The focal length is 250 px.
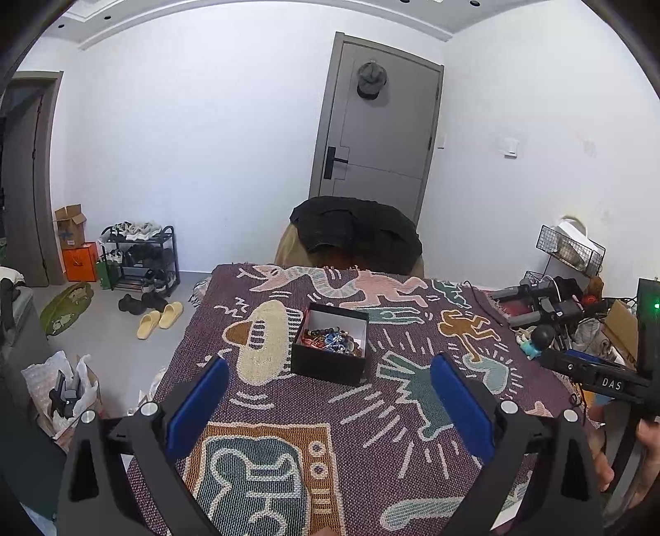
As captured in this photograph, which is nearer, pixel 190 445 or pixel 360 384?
pixel 190 445

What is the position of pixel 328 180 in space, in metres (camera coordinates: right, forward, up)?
(-0.016, 1.701, 0.725)

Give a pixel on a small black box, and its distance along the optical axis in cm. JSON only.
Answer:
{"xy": [330, 359], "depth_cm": 33.5}

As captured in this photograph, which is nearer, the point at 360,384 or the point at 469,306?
the point at 360,384

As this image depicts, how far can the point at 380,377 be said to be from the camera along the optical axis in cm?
37.7

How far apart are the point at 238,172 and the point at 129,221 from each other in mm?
1021

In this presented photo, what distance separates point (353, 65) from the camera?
1.290m

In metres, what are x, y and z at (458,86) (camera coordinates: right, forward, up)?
(0.913, 1.228, 1.403)

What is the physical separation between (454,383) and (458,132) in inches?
72.23

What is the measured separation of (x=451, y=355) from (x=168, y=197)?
197.0 centimetres

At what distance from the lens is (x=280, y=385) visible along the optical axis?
336 millimetres

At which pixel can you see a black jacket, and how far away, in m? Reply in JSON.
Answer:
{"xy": [357, 233], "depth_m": 0.856}

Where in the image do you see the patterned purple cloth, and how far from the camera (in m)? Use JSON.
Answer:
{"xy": [371, 412], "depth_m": 0.312}

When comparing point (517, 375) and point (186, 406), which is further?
point (517, 375)

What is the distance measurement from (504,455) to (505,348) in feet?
1.852

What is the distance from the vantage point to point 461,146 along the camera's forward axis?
132.8cm

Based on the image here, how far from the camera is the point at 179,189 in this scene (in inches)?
60.26

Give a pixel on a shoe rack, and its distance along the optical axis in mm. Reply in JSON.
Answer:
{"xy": [140, 256], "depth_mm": 1509}

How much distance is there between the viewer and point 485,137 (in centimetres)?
109.9

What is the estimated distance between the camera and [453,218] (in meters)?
1.479

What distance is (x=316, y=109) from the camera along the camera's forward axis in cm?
143.9
